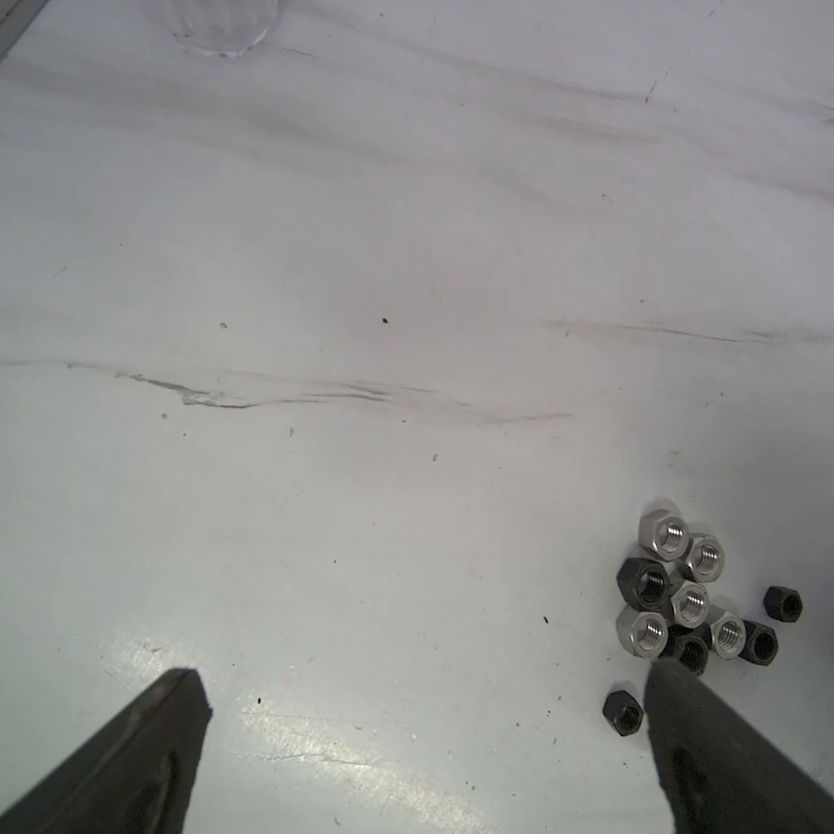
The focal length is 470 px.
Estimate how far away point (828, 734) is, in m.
0.294
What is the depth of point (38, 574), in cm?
19.6
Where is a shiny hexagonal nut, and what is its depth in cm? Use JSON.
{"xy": [663, 531], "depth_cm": 26.6}
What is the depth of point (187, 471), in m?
0.210
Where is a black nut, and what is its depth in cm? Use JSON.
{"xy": [621, 710], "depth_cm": 25.2}
